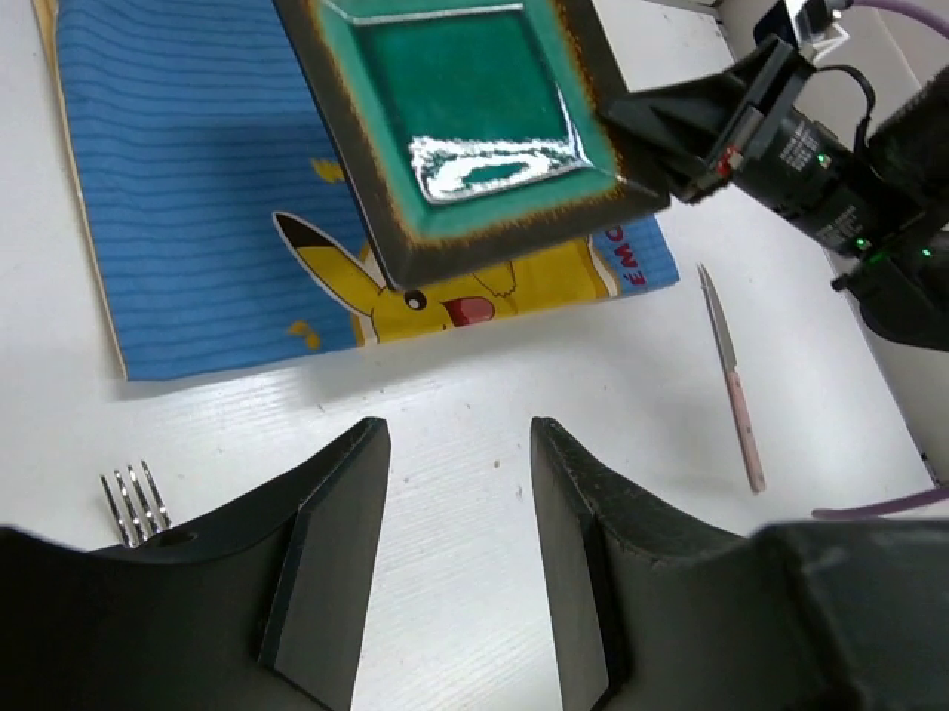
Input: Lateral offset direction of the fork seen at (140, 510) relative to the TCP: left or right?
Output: left
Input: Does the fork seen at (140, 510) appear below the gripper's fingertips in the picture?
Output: yes
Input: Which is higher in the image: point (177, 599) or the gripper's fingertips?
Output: the gripper's fingertips
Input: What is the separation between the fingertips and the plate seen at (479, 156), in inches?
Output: 9.2
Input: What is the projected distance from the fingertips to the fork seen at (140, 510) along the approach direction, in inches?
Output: 2.0
